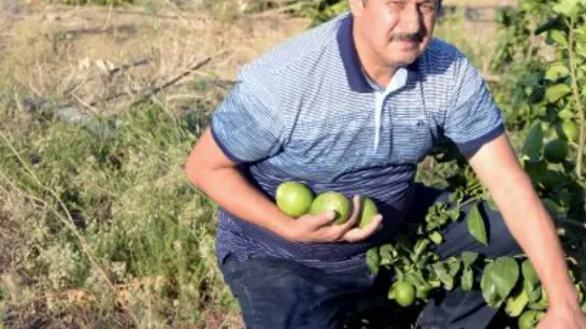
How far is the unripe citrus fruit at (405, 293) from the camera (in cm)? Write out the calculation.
Edges: (404, 281), (404, 306)
Actual size ~ 7.0 cm
Apparent size = 306 - 281 = 25 px
Focal length ~ 1330 px
Depth = focal length * actual size / apparent size = 1330 * 7.0 / 25 = 372.4 cm
